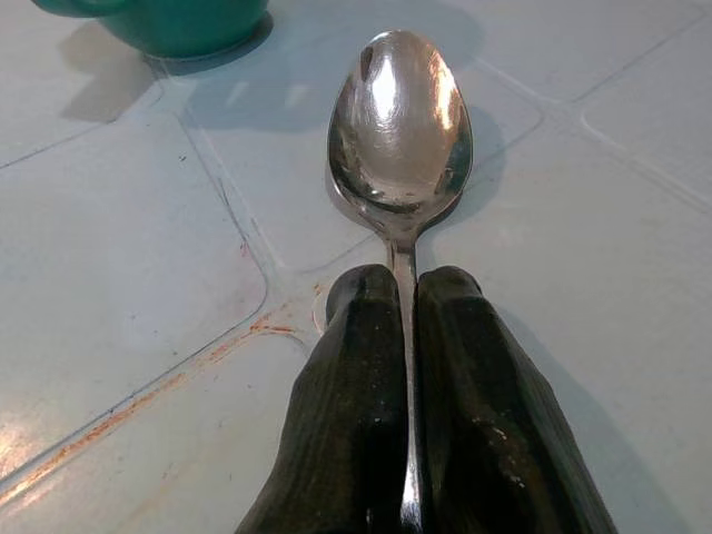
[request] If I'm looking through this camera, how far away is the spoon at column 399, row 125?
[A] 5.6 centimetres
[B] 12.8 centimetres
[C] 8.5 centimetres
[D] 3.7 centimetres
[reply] [B] 12.8 centimetres
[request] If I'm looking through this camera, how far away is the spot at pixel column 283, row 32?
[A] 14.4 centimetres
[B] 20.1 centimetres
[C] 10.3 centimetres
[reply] [B] 20.1 centimetres
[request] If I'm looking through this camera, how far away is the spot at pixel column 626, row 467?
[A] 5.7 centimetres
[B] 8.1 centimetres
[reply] [B] 8.1 centimetres
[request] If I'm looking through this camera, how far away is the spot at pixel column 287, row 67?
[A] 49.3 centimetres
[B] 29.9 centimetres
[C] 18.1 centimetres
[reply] [C] 18.1 centimetres
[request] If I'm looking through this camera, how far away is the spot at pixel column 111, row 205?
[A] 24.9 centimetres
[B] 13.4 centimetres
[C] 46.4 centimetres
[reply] [B] 13.4 centimetres
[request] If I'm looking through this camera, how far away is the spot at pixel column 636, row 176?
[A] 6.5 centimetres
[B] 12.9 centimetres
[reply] [B] 12.9 centimetres
